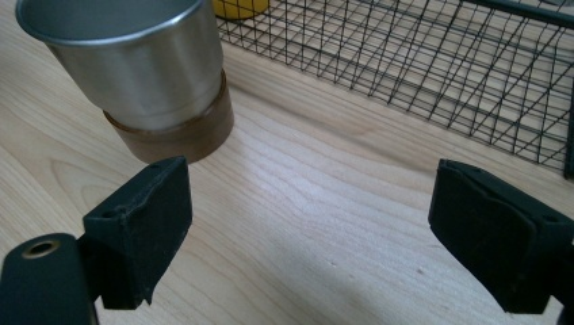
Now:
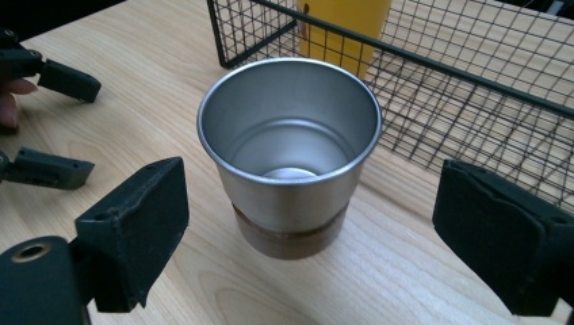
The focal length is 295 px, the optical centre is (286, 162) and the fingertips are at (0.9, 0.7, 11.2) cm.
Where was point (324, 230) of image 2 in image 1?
[203, 119]
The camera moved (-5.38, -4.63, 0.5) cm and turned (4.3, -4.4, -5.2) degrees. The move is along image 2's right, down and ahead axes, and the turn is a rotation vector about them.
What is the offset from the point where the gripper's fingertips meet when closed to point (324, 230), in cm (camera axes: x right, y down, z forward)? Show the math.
Match in image 1: (203, 119)
Lens distortion: small
Without the rotation = (203, 119) rotated by (-4.3, 4.4, 5.2) degrees = (231, 136)
Disparity in y = 136 - 230 = -94 px
Pixels from centre = 136 - 162 = -26 px
Depth = (focal length * move down - pixels from centre * move ahead) / disparity = (295 * (-4.63) - (-26) * 0.5) / (-94) = (-1365.85 - (-13)) / (-94) = -1352.85 / (-94) = 14.4 cm
Right of the camera = (x - centre x) * depth / focal length = (324 - 286) * 14.4 / 295 = 1.9 cm
Down from the camera = (y - centre y) * depth / focal length = (230 - 162) * 14.4 / 295 = 3.3 cm
Offset = (right, down, depth) - fingertips = (1.9, 3.3, 14.4) - (0.9, 0.7, 11.2) = (1.0, 2.6, 3.2) cm
Between the fingers? no
